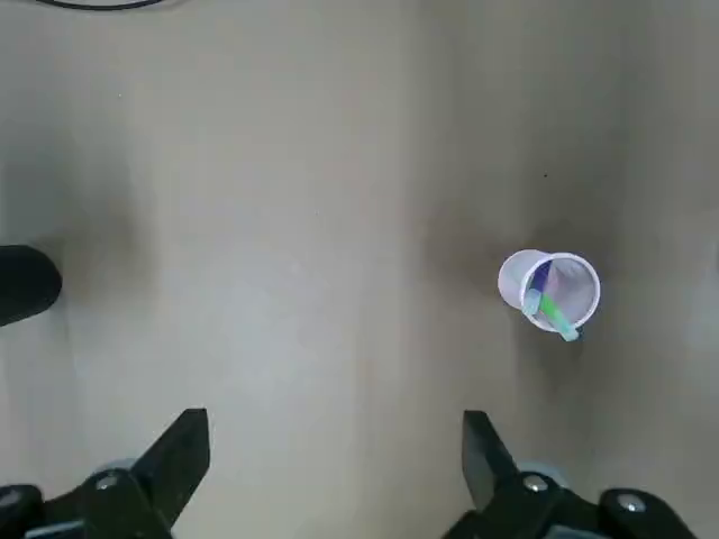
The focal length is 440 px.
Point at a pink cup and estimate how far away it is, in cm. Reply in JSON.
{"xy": [517, 276], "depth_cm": 51.2}
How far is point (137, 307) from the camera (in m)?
0.586
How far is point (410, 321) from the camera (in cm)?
59.0
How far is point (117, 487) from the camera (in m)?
0.094
